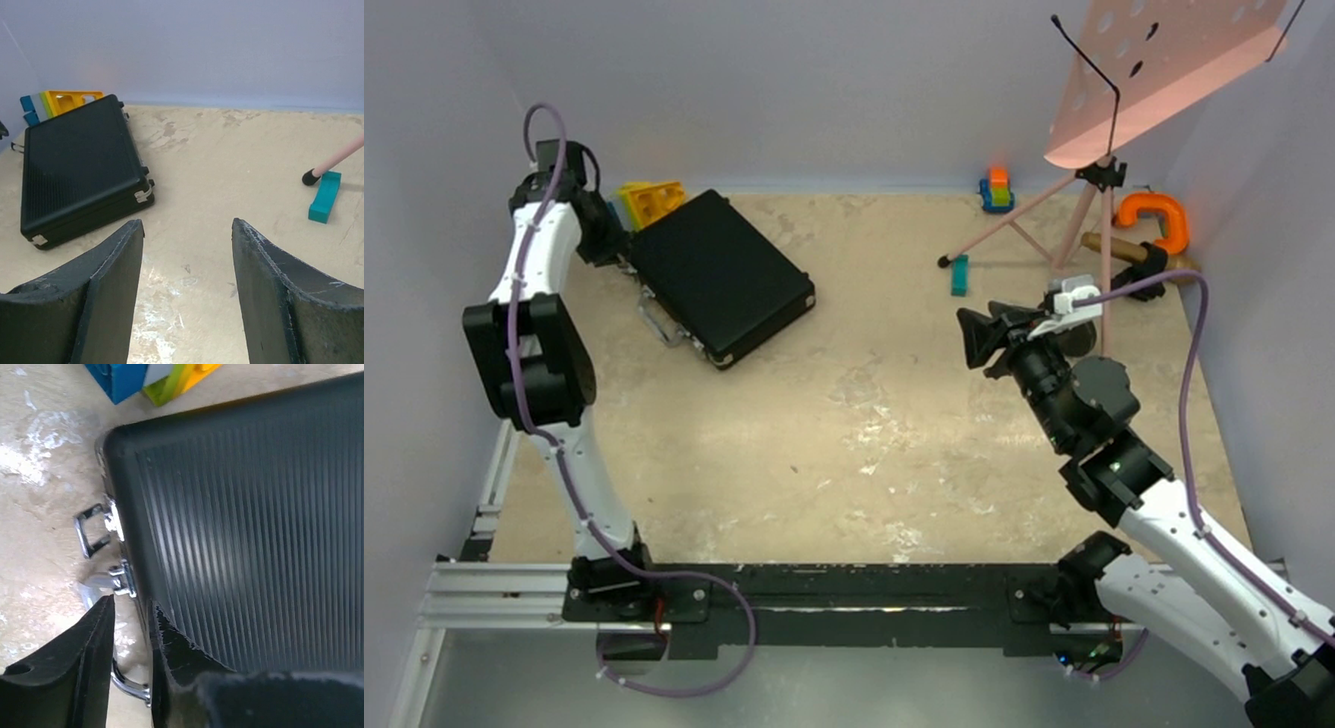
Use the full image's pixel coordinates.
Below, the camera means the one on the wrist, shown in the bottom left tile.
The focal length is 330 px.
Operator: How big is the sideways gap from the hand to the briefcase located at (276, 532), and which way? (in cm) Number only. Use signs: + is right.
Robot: 9.1
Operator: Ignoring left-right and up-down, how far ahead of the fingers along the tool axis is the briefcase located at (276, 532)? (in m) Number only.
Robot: 0.066
